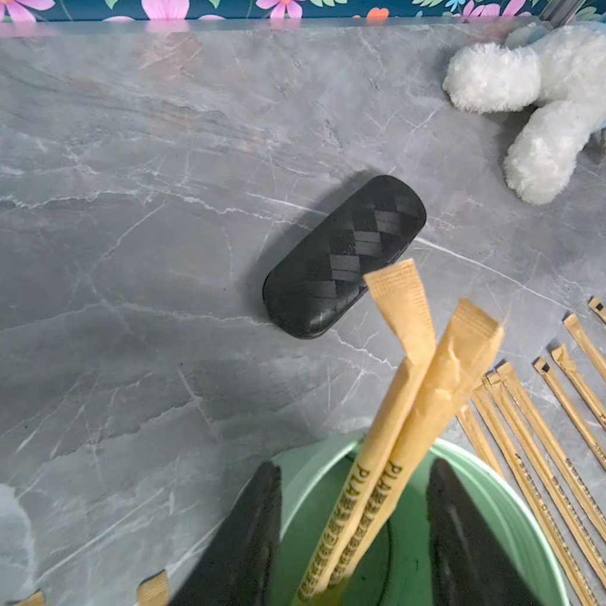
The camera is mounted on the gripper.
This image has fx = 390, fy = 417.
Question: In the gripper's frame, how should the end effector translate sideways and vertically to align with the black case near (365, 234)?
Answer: right by 0.1 in / down by 1.4 in

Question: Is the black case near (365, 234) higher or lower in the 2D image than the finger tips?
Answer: higher

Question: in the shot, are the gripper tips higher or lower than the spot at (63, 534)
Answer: higher

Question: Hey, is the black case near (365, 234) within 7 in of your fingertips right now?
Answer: no

